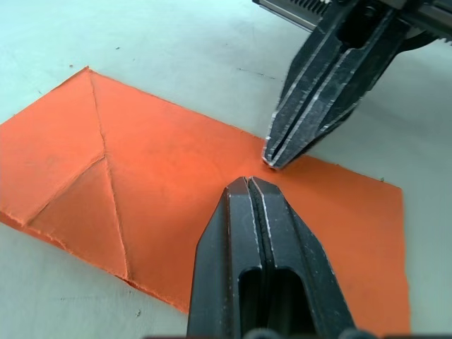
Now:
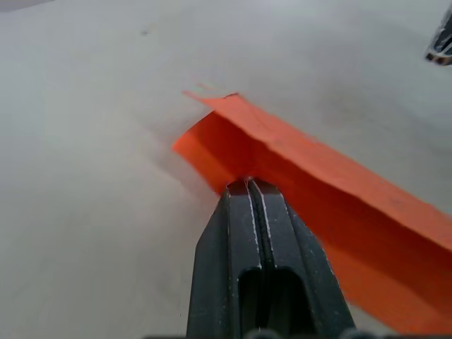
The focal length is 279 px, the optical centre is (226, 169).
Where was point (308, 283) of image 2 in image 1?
on the gripper
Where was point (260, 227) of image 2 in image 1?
on the gripper
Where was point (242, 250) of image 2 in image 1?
on the gripper
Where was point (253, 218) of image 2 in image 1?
on the gripper
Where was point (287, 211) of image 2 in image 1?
on the gripper
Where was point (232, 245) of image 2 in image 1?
on the gripper
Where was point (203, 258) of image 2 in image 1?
on the gripper
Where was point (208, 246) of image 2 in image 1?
on the gripper
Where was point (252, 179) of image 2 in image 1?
on the gripper
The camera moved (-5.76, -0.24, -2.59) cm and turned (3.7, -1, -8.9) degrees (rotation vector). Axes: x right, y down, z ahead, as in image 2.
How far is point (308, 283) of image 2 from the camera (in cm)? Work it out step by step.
In image 1: it moves with the camera, so can't triangulate
Depth by eye ≈ 5.7 cm
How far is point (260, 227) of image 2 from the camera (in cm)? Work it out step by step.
In image 1: it moves with the camera, so can't triangulate
Depth by eye ≈ 6.4 cm
